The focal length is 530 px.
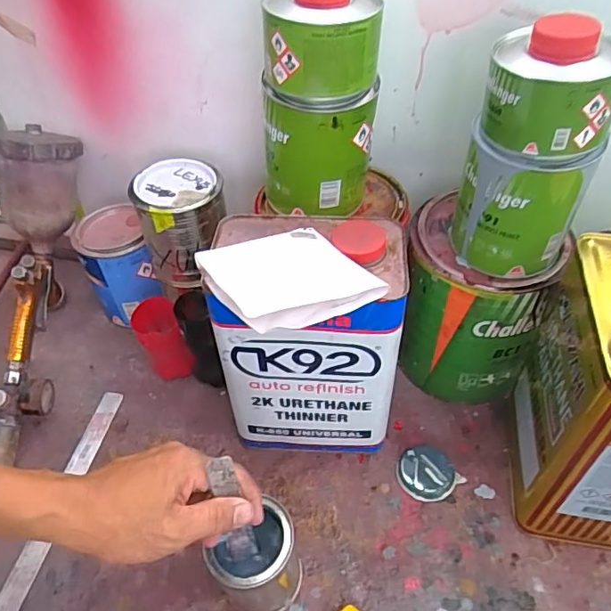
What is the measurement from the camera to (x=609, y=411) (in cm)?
36.7

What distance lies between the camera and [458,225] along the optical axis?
1.698 ft

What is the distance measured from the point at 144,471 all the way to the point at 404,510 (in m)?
0.295

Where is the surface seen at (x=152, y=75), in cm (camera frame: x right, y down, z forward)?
(-17.5, -26.4, 60.6)

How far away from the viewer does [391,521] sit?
1.754 ft

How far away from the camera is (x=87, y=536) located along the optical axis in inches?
13.30

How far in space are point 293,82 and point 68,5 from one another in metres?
0.310

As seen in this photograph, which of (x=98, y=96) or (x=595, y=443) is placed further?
(x=98, y=96)

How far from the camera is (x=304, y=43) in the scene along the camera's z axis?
41.6cm

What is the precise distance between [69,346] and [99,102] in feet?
1.046

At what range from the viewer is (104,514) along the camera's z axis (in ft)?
1.118

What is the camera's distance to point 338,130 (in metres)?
0.468

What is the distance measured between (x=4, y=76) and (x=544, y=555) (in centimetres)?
82.8

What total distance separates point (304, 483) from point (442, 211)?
1.090ft

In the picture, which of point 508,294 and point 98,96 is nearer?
point 508,294

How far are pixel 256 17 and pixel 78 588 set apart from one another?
59.7 centimetres

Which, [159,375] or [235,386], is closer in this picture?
[235,386]

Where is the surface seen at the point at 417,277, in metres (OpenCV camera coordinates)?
(0.117, -0.029, 0.547)

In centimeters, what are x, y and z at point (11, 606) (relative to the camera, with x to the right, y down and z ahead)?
(-27.5, 28.2, 49.0)

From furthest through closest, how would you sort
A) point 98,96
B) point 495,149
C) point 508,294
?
point 98,96 > point 508,294 > point 495,149

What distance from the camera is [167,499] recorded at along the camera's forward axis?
357 millimetres

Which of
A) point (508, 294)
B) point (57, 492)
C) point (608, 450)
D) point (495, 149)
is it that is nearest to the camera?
point (57, 492)

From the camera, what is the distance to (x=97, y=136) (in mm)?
693
